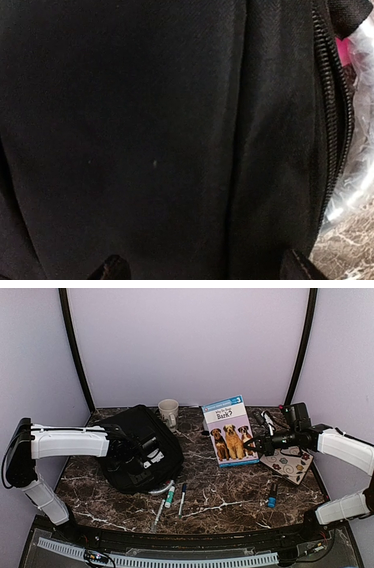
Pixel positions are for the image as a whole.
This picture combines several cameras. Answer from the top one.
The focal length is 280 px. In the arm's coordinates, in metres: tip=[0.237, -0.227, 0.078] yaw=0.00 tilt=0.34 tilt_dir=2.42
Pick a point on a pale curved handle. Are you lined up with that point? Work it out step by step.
Pale curved handle: pixel (369, 143)
Going straight down, the gripper lands at: (206, 267)
Gap right in the picture ≈ 0.063 m
Gap up in the picture ≈ 0.040 m
Picture right, in the arm's axes = (cos(yaw), sin(yaw)) = (cos(0.00), sin(0.00)) = (1.000, 0.000)
Picture up, in the arm's axes = (-sin(yaw), cos(yaw)) = (0.000, 1.000)
Move = gap right × picture right + gap up × picture up = 0.063 × (1.000, 0.000) + 0.040 × (0.000, 1.000) = (0.063, 0.040) m
New position = tip + move = (0.237, -0.227) + (0.063, 0.040) = (0.300, -0.187) m
Distance to move = √(0.063² + 0.040²) = 0.075 m
Lined up (within 0.02 m)? 0.075 ≥ 0.02, so no
